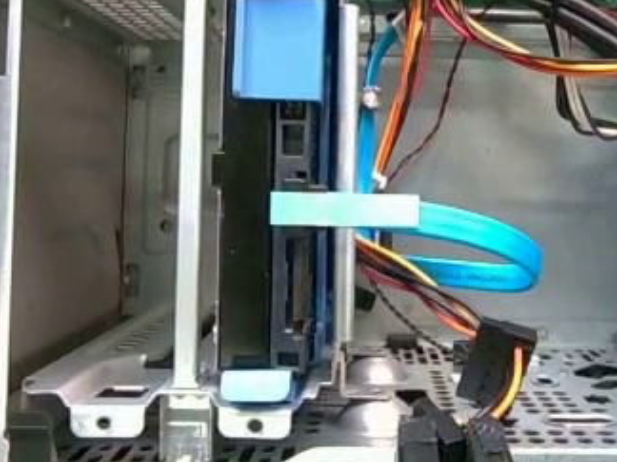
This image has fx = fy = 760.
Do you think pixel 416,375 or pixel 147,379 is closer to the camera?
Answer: pixel 147,379
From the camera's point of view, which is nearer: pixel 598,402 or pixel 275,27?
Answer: pixel 275,27
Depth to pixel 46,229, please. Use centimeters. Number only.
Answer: 25.6
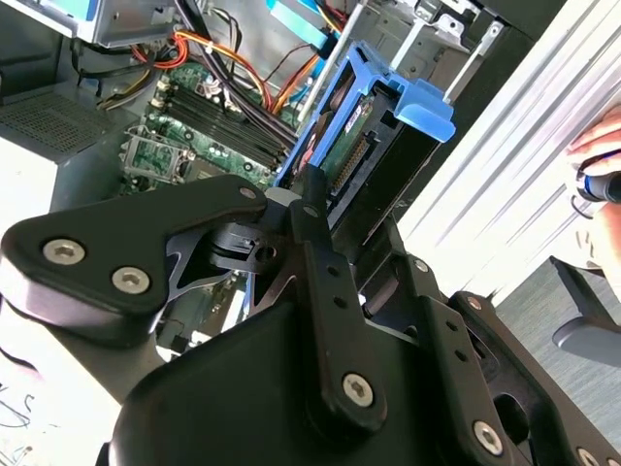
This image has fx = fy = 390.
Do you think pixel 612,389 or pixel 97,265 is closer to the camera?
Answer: pixel 97,265
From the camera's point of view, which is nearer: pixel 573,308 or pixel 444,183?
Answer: pixel 444,183
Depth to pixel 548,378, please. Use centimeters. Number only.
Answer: 9.6
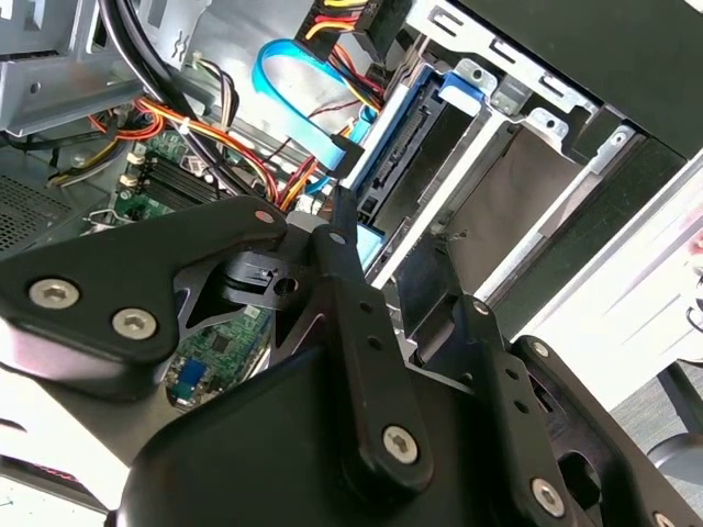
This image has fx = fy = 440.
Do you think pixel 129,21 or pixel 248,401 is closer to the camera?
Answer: pixel 248,401
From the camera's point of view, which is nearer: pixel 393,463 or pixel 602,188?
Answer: pixel 393,463
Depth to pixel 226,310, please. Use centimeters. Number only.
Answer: 10.9
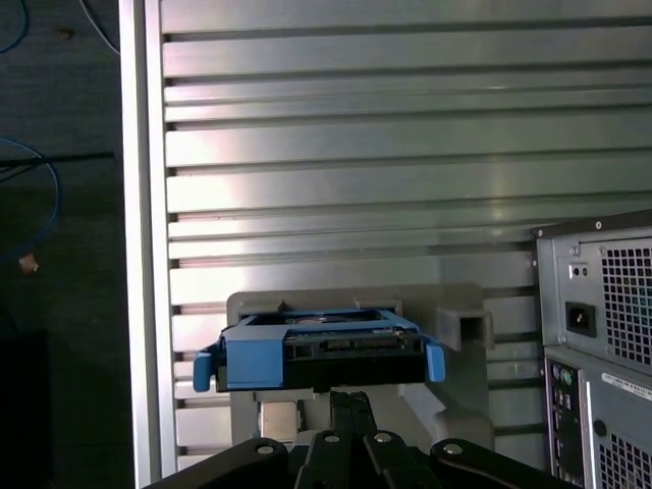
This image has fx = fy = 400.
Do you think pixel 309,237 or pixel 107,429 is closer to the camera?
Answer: pixel 309,237
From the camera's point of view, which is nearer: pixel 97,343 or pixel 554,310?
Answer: pixel 554,310
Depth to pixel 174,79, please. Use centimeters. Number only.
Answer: 35.1
